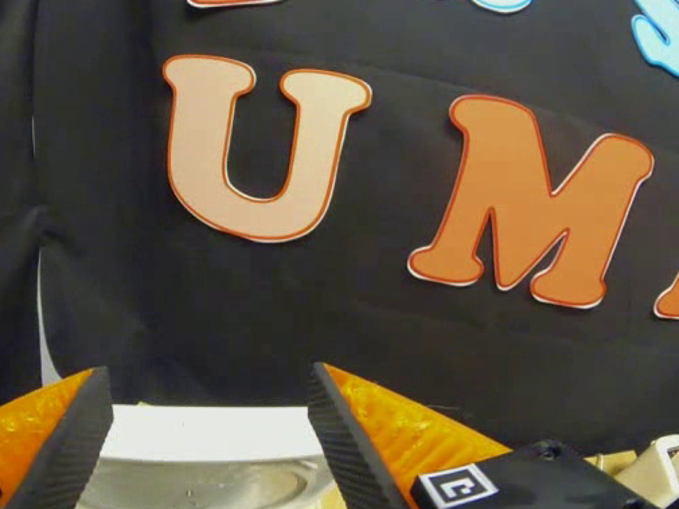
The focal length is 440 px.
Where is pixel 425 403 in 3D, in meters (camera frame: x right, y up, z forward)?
(0.178, -0.315, 0.760)

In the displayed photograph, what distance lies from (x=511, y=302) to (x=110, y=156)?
0.808 meters

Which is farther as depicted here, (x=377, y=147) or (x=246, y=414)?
(x=377, y=147)

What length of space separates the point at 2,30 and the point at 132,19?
0.263m

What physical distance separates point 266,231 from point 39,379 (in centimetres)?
84.8

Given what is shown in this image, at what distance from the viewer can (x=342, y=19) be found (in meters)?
0.575

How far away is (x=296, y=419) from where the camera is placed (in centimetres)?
26.6

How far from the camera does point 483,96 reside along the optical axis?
57.2 cm

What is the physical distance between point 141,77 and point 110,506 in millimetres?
793

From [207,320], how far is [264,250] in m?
0.220

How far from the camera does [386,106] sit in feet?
1.988

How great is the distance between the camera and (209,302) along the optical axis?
2.632ft

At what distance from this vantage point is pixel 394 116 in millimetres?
609

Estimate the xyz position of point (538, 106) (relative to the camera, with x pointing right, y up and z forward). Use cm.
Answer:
(31.8, 23.0, 57.0)

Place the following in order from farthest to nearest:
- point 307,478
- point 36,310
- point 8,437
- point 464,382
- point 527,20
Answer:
point 36,310 → point 464,382 → point 527,20 → point 307,478 → point 8,437

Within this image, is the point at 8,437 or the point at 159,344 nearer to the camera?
the point at 8,437

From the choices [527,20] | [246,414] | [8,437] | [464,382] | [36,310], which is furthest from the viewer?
[36,310]

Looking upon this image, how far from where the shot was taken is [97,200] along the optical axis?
784 millimetres

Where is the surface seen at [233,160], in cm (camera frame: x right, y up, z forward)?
(-17.5, 17.9, 68.7)

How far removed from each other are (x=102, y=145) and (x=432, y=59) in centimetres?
64.6

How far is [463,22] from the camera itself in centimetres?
54.5

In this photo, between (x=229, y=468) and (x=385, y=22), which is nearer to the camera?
(x=229, y=468)

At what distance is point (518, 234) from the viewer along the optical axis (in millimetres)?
631
